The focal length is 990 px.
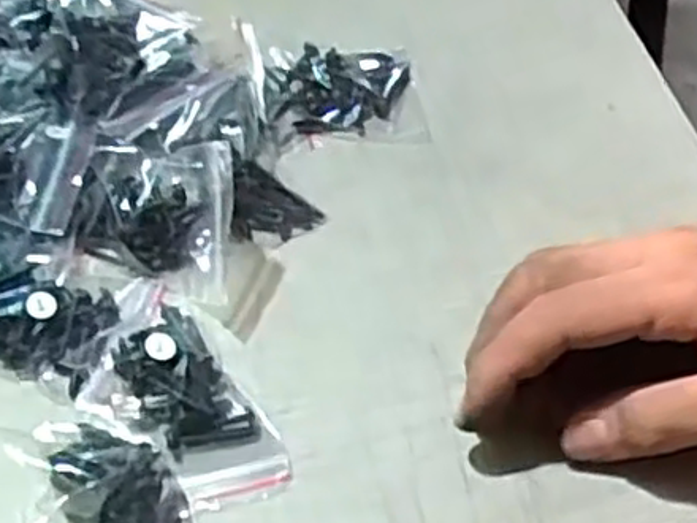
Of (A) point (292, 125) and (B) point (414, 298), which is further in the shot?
(A) point (292, 125)

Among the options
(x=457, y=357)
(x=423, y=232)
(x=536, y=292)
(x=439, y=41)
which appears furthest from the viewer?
(x=439, y=41)

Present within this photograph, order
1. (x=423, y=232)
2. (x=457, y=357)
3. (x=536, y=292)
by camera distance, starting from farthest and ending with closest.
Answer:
1. (x=423, y=232)
2. (x=457, y=357)
3. (x=536, y=292)

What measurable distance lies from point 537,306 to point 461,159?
0.128 m

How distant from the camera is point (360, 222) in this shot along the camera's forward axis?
41.4cm

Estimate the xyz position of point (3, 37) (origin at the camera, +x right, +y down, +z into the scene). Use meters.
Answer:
(-0.150, -0.098, 0.432)

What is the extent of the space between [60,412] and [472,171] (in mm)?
199

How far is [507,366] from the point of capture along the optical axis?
12.68 inches

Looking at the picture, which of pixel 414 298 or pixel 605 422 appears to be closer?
pixel 605 422

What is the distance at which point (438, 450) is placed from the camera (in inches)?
13.69

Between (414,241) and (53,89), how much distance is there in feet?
0.525

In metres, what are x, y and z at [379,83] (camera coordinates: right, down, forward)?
(0.014, -0.081, 0.454)

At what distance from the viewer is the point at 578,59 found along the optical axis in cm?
48.8

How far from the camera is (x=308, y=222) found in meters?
0.408

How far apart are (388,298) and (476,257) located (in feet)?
0.137

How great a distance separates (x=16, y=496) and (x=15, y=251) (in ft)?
0.311

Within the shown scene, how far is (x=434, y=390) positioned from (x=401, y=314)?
0.116 ft

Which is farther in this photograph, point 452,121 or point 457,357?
point 452,121

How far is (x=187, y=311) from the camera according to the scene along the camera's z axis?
0.380 m

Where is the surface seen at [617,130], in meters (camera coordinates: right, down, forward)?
(0.121, -0.059, 0.452)

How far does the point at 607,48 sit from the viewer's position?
49.1 centimetres

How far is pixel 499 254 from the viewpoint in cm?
40.3

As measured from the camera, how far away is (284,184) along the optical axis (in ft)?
1.356
